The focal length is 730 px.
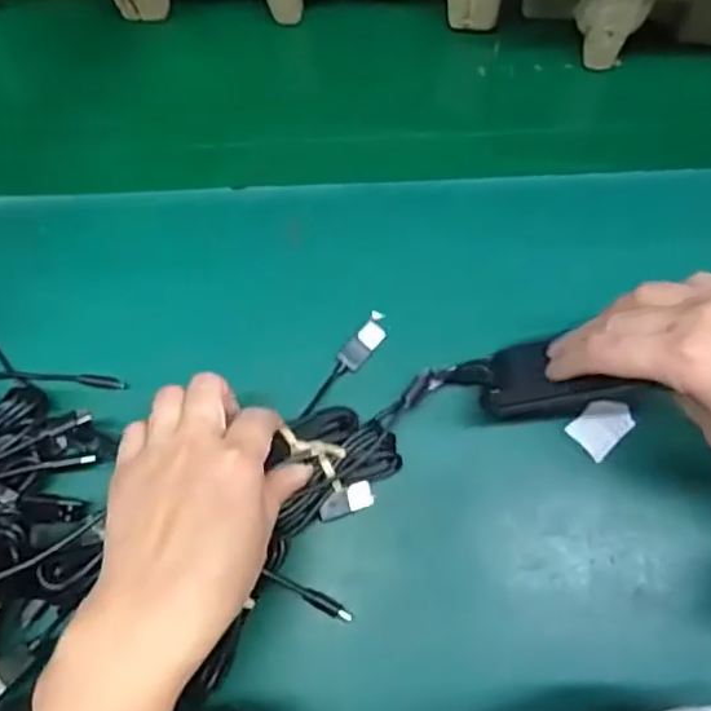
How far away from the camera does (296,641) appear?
38.8 centimetres

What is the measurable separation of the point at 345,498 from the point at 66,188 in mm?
390

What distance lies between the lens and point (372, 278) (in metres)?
0.495

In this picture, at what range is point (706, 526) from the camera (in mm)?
393

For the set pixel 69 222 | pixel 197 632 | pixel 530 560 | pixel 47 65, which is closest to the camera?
pixel 197 632

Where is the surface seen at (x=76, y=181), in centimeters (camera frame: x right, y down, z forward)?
(-23.7, -14.9, 61.2)

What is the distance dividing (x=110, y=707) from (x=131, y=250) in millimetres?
280

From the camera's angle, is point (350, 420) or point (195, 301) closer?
point (350, 420)

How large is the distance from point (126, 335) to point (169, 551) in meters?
0.206

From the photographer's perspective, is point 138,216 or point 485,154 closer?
point 138,216

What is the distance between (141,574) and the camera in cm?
29.3

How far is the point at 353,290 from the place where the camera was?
494 millimetres

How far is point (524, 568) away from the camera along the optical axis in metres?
0.395

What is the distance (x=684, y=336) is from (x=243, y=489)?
0.195 meters

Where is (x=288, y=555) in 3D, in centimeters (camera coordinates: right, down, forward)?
(-3.5, 10.4, 39.4)

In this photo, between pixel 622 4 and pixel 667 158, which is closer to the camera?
pixel 622 4

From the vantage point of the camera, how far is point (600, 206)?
0.475 m

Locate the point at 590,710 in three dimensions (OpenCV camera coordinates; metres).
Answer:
(0.118, 0.176, 0.377)

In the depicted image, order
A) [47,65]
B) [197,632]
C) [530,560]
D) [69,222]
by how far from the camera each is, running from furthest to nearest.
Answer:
[47,65], [69,222], [530,560], [197,632]

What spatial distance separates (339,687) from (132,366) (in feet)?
0.742

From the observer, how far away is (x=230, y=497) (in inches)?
12.30

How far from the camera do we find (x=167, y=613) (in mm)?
292

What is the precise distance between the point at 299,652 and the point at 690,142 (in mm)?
454
